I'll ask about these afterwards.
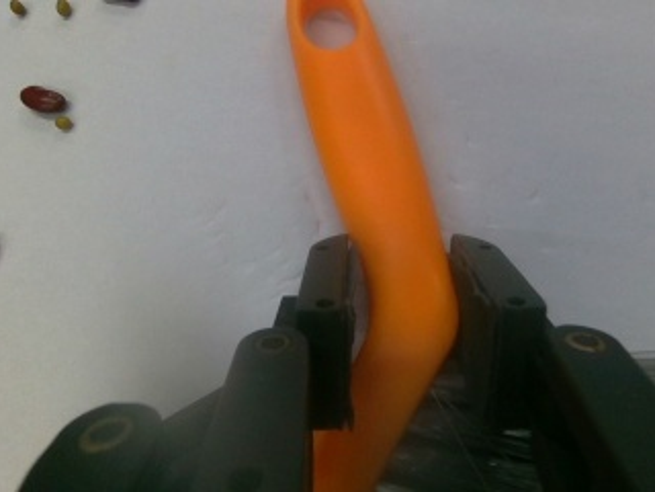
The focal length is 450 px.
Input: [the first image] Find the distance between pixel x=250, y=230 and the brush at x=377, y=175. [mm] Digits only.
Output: 45
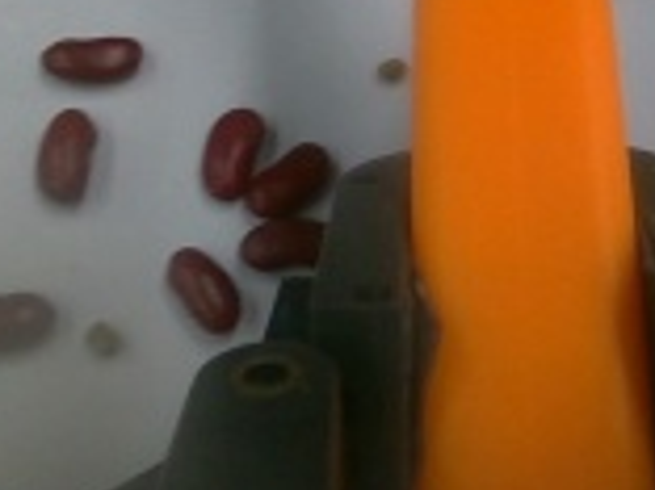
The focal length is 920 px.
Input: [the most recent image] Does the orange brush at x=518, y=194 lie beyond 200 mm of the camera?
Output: No
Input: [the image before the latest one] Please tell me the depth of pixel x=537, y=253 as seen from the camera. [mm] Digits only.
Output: 105
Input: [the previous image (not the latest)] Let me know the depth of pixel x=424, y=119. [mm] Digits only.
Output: 120
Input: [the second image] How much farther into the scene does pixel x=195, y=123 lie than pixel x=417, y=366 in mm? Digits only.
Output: 78
